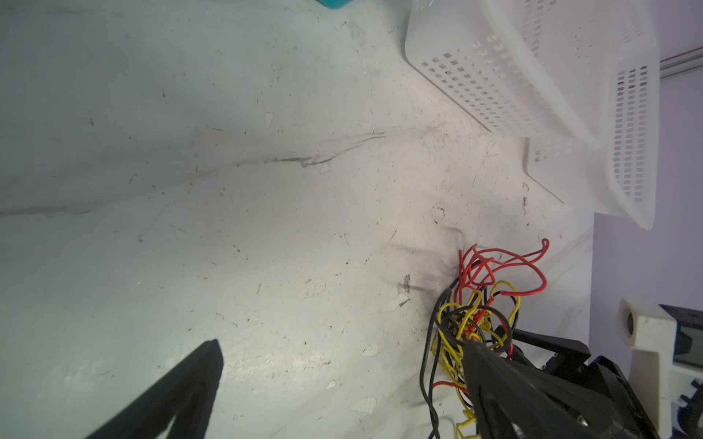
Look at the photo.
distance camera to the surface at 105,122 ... 14 cm
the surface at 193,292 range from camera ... 16 cm
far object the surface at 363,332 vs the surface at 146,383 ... The surface at 363,332
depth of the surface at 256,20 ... 18 cm
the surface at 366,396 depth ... 23 cm
